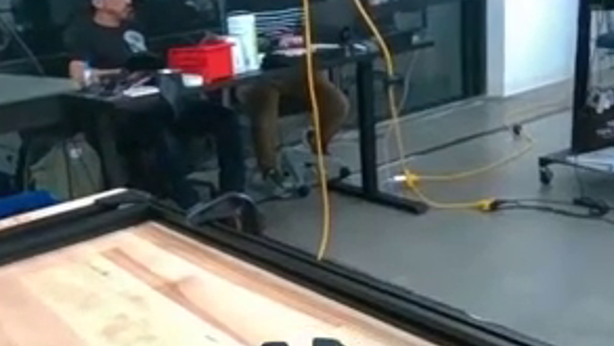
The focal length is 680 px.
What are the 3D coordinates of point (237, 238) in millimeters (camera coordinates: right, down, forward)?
(-74, 69, 709)

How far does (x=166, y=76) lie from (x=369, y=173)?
4.406 feet

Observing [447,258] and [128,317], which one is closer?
[128,317]

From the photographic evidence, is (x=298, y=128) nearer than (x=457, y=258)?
No

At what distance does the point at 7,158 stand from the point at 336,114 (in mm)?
1676

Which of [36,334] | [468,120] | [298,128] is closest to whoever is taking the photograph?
[36,334]

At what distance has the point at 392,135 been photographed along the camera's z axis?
428.2 cm

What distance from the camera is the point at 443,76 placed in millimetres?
5054

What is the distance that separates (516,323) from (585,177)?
163.8 cm

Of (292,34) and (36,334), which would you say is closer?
(36,334)

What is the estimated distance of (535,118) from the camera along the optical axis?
4752 millimetres

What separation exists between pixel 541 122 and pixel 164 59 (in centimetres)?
288.0

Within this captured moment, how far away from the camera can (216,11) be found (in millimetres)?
3031

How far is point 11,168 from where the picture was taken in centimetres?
333.5

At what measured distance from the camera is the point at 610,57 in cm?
383.9

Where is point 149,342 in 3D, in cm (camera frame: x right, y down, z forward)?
(-12.4, 13.3, 51.5)

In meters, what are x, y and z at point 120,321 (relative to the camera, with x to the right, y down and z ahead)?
(-0.159, 0.126, 0.556)

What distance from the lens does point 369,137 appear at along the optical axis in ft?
11.455

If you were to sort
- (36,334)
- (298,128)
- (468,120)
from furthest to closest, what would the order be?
1. (468,120)
2. (298,128)
3. (36,334)

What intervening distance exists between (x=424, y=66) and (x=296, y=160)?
180.6 cm

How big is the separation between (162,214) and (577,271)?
213.8cm

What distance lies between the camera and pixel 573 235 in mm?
2915

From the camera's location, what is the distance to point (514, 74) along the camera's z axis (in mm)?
5107
